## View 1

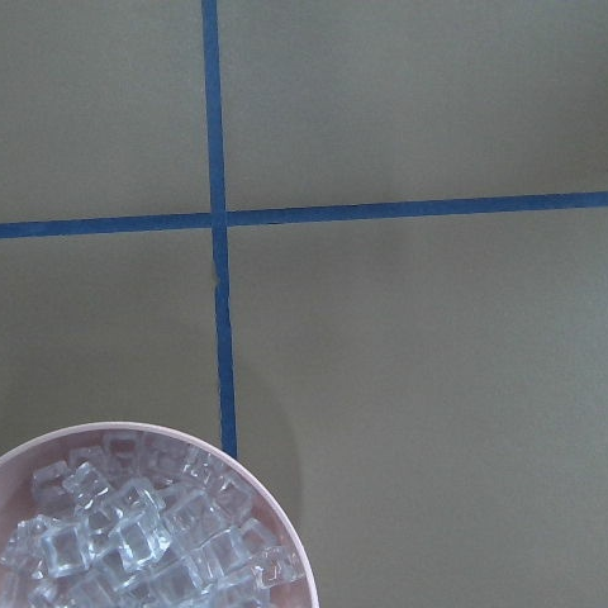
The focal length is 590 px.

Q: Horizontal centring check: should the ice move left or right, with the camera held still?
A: right
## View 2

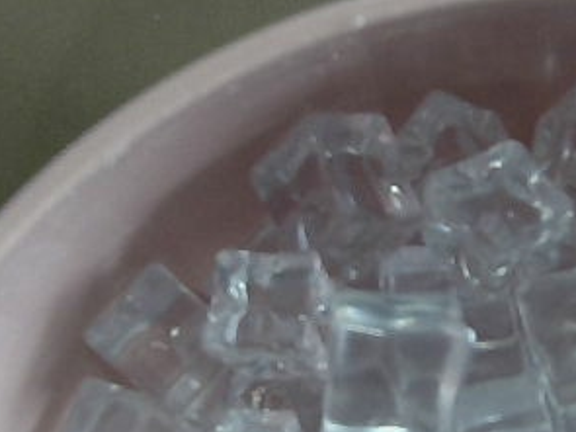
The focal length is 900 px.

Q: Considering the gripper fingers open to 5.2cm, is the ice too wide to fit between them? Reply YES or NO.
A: NO
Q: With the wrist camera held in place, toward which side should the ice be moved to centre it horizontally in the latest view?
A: left
